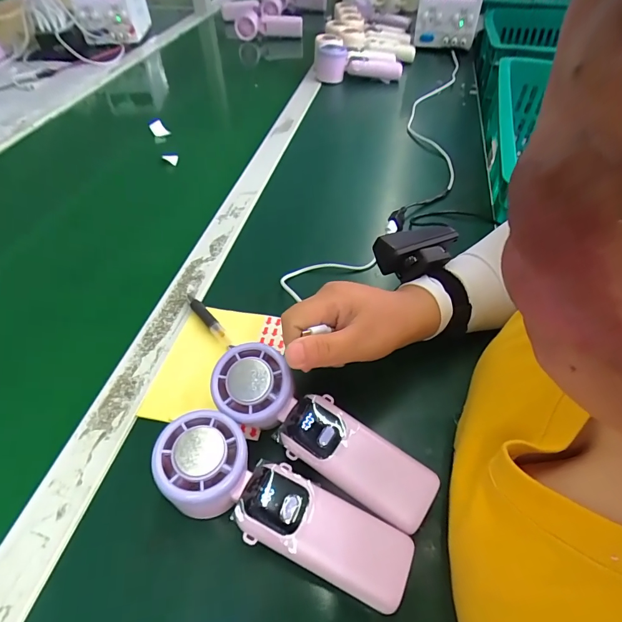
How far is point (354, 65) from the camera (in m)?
0.74
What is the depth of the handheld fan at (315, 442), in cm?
26.5
